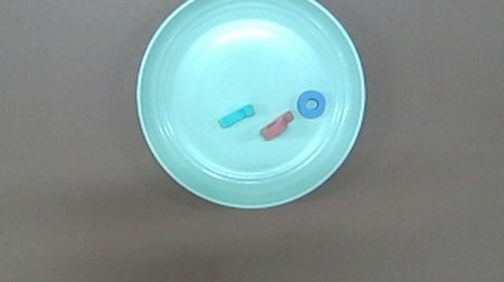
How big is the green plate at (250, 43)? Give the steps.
Physical span ≈ 19.6 cm
Edge pixels: (171, 175), (331, 15)
Apparent span = √((331 − 171)² + (175 − 15)²) = 226 px
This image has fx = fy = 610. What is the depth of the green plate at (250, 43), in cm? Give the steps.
Distance from the camera = focal length × physical span / apparent span = 610 × 19.6 / 226 = 52.9 cm
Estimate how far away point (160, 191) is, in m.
0.568
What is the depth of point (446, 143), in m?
0.560
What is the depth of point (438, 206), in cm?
56.9
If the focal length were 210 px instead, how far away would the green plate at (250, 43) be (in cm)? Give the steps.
Distance from the camera = focal length × physical span / apparent span = 210 × 19.6 / 226 = 18.2 cm
